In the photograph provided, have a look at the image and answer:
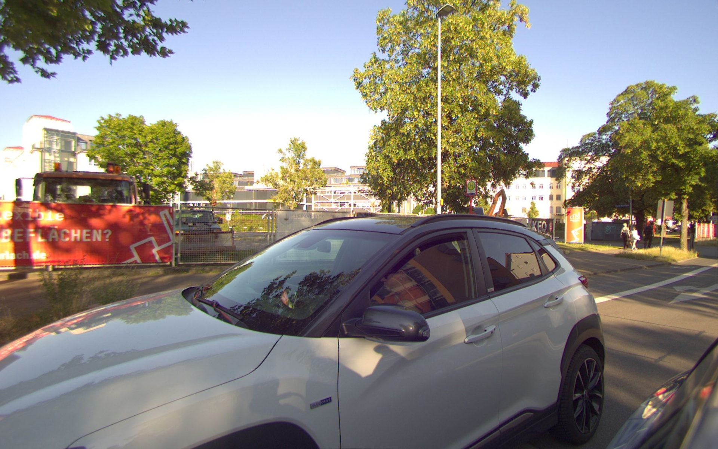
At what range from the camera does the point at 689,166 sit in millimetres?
20965

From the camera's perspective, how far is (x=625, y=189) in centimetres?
3332

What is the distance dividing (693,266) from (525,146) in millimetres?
8066

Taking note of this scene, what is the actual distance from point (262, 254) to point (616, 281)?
11383 millimetres

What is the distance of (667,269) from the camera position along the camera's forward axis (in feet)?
45.3

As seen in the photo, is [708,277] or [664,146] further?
[664,146]

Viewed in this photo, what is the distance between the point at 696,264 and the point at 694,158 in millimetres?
7409

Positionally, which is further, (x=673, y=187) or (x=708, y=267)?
(x=673, y=187)

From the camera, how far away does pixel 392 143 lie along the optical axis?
1687 cm

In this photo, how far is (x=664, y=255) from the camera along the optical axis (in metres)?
17.8

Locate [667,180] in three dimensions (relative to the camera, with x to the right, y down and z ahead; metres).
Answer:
(18.36, -2.24, 21.75)

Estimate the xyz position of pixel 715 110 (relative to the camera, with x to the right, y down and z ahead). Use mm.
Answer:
(18460, -5408, 18952)

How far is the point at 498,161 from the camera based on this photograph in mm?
17810

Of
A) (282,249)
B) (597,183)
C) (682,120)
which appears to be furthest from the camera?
(597,183)

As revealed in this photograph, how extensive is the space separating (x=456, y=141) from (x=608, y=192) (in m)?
27.5

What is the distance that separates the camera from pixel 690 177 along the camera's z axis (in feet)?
66.4

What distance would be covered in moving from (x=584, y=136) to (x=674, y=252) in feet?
76.9

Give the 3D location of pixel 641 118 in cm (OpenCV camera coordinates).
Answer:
(1591, -542, 2057)

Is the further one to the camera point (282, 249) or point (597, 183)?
point (597, 183)

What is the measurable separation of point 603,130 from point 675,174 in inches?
741

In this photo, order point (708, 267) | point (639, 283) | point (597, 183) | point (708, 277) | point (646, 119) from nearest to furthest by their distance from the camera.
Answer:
point (639, 283) < point (708, 277) < point (708, 267) < point (646, 119) < point (597, 183)

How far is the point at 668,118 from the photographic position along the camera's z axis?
22.2 meters

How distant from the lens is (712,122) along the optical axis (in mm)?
18183
